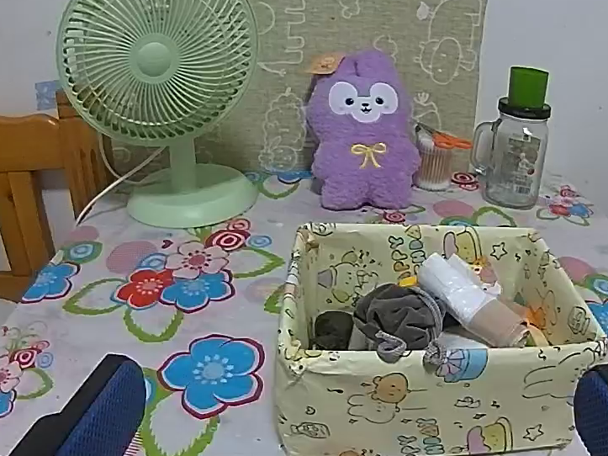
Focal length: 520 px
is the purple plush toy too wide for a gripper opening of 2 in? Yes.
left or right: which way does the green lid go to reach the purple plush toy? Left.
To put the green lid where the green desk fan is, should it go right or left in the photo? Left.
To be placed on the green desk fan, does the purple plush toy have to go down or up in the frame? Up.
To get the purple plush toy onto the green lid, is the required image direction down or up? Up.
